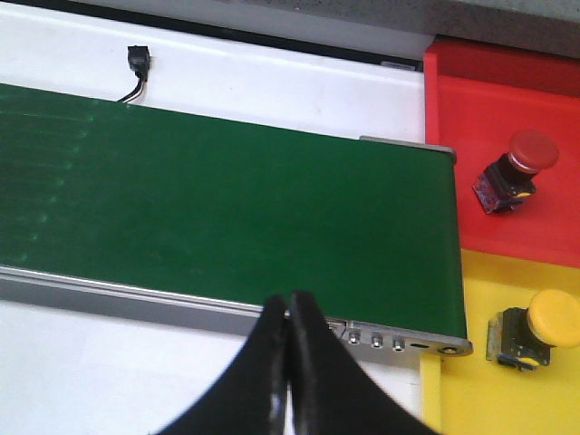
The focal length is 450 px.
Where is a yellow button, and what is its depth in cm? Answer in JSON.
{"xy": [539, 329], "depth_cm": 28.2}
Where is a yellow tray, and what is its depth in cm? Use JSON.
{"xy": [489, 399], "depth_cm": 32.7}
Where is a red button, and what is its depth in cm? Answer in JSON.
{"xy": [517, 167], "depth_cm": 36.2}
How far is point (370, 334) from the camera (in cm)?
28.2
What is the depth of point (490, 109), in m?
0.484
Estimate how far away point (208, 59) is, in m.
0.490
